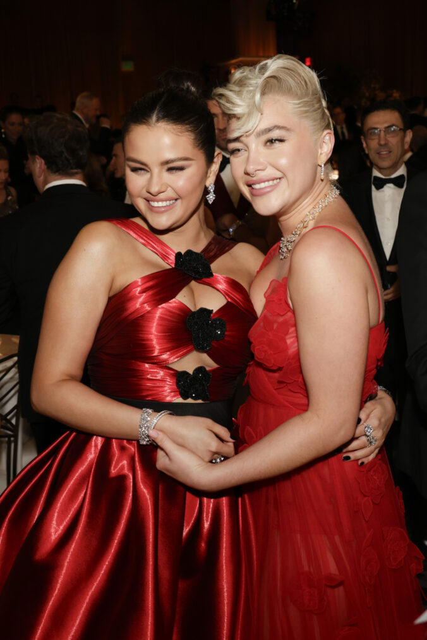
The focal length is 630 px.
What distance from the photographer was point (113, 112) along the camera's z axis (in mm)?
14703

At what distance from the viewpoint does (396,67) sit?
13469 mm

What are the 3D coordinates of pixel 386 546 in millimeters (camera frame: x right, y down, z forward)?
(385, 505, 1401)

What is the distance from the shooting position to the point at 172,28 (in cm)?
1484

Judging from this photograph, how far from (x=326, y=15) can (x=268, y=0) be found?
10.7 feet

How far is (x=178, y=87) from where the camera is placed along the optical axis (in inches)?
64.5

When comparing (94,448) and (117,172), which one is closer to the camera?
(94,448)

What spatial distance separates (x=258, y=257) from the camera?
1826 mm

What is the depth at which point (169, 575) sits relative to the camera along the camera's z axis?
4.56ft

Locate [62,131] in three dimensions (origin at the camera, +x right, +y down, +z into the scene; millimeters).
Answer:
(-642, -800, 2668)

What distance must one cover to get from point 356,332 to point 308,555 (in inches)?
19.4

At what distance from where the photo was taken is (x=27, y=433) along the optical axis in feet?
11.6

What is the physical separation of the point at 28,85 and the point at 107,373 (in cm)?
1370

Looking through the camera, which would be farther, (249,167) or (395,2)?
(395,2)

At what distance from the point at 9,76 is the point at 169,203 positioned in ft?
44.3

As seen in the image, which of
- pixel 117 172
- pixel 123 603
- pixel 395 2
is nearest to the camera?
pixel 123 603

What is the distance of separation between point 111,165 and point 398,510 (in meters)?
5.51

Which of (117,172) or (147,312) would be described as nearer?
(147,312)

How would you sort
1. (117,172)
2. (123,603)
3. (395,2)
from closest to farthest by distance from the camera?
(123,603), (117,172), (395,2)

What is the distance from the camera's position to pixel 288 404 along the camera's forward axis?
1432 mm

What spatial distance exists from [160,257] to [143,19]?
47.4 feet

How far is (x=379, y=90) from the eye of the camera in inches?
509

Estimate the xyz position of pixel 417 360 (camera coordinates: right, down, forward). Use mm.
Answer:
(462, 91, 1426)
